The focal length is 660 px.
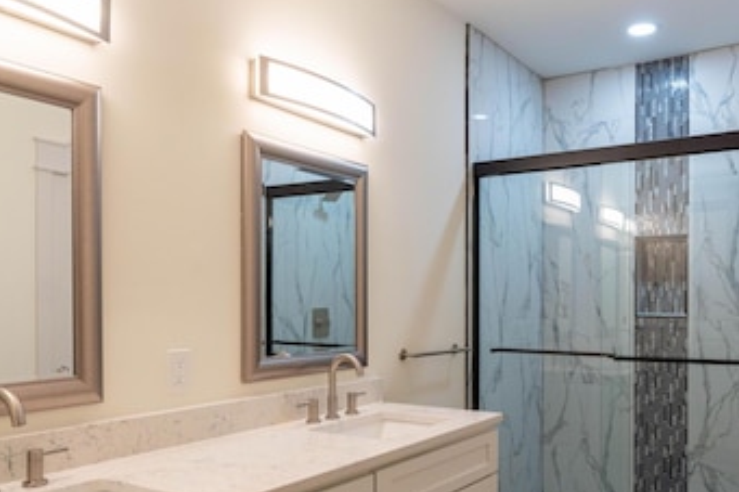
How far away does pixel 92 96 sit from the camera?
181 centimetres

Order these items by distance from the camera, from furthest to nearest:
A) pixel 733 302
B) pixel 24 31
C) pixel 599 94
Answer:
pixel 599 94 > pixel 733 302 > pixel 24 31

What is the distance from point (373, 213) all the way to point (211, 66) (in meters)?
0.88

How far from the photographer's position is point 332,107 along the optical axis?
248 cm

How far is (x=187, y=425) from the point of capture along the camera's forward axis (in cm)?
195

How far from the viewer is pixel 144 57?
77.7 inches

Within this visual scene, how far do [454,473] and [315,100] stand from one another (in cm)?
136

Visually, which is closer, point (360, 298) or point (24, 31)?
point (24, 31)

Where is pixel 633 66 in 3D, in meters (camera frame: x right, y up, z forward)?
(1.58, 1.07, 3.87)

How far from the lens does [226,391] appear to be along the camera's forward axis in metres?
2.11

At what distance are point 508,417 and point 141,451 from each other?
2.22 metres

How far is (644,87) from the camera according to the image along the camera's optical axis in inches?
150

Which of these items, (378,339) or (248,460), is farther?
(378,339)

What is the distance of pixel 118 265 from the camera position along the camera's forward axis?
1855mm

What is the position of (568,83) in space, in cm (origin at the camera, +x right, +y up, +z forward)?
(127, 101, 414)

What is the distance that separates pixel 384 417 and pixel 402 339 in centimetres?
52

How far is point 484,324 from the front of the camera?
3431 mm

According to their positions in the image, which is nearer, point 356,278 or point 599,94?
point 356,278

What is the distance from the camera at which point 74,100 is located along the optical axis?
178cm

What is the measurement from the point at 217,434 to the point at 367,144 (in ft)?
4.22

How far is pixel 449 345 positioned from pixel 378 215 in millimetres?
796

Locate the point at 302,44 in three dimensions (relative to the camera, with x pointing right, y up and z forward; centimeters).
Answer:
(-22, 70, 248)

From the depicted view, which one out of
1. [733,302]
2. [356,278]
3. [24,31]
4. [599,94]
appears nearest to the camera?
[24,31]
